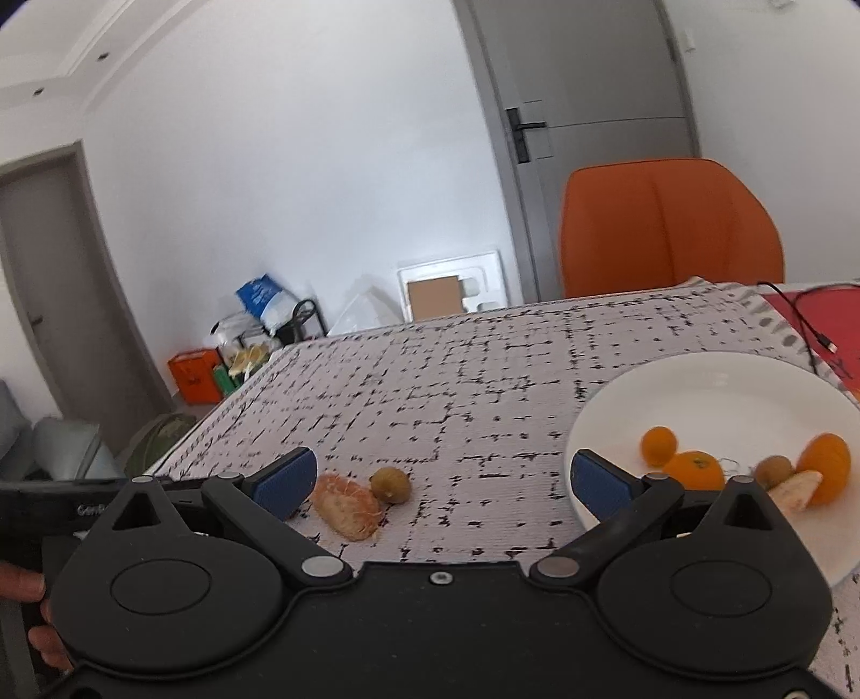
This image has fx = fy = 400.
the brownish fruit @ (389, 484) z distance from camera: 25 centimetres
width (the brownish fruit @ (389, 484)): 3 centimetres
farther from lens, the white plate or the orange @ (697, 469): the white plate
